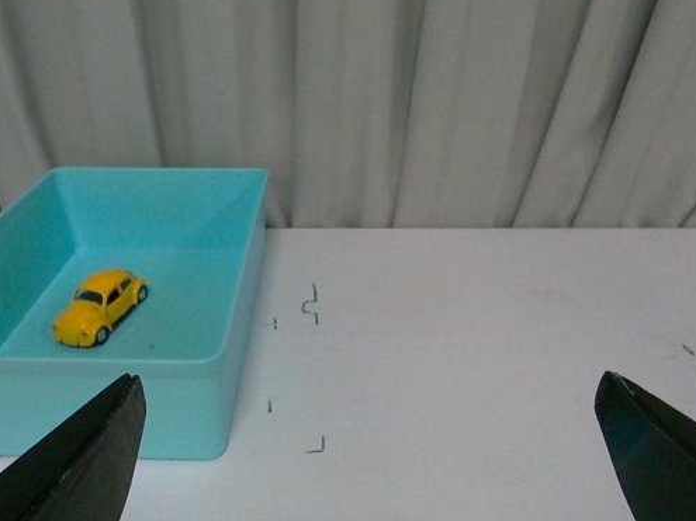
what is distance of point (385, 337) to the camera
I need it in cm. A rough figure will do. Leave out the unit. 52
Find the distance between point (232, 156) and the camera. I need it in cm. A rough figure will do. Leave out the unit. 58
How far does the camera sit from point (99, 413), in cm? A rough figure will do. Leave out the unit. 8
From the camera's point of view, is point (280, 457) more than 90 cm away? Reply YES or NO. NO
